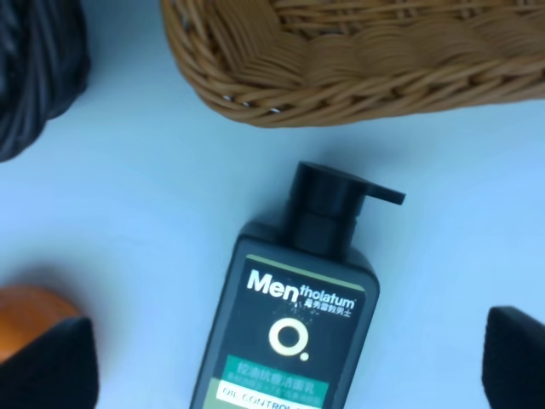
The jaws are nearer to one of the orange at <25, 319> and the bottle at <294, 333>, namely the bottle.
The side of the gripper that the tan basket at <358, 60> is on is the right.
Horizontally, the dark basket at <34, 77> is offset from the gripper to the left.
Aligning the fingers with the tan basket at <358, 60>, as seen in the wrist camera, takes a vertical move of 1.9 inches up.
The approach depth from the fingertips to the dark basket at <34, 77> is about 1.7 inches.
